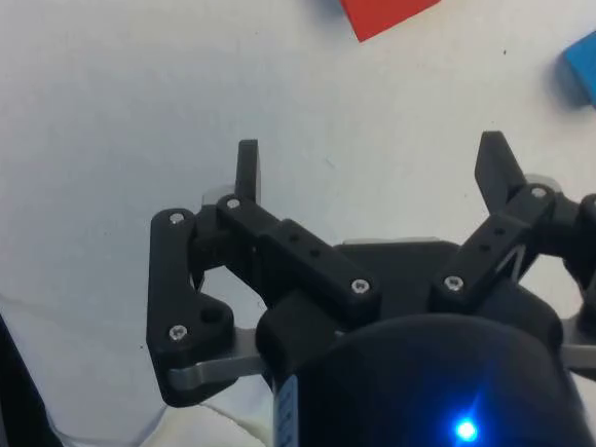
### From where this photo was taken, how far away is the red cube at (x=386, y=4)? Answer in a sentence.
The depth is 13.6 inches.

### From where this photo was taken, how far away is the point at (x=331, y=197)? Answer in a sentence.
The depth is 19.3 inches.

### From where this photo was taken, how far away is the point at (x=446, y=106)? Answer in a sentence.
The depth is 17.4 inches.

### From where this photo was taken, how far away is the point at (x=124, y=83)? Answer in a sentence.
The depth is 17.0 inches.

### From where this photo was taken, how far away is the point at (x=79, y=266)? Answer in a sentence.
The depth is 21.2 inches.

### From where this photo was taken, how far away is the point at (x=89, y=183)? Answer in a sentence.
The depth is 19.0 inches.

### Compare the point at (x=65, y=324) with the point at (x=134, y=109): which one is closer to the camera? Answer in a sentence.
The point at (x=134, y=109) is nearer the lens.

